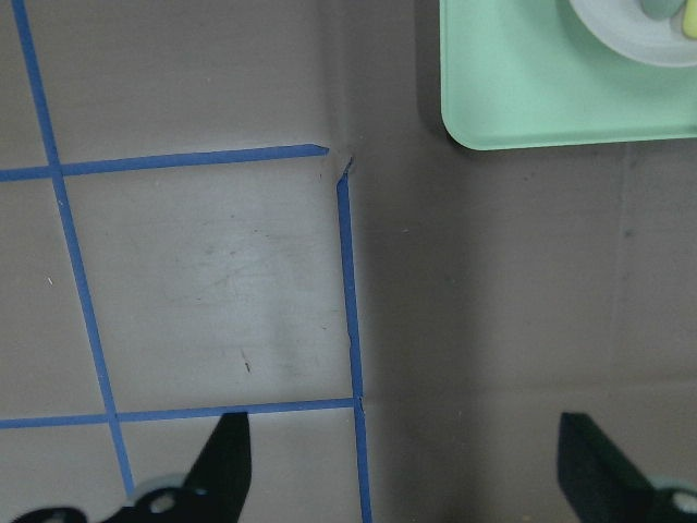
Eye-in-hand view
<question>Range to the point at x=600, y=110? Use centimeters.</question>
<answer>41.7 centimetres</answer>
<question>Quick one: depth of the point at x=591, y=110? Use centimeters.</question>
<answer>41.7 centimetres</answer>
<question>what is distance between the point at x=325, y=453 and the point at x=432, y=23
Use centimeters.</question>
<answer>40.4 centimetres</answer>
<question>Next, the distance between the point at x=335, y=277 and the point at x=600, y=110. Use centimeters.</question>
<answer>26.2 centimetres</answer>
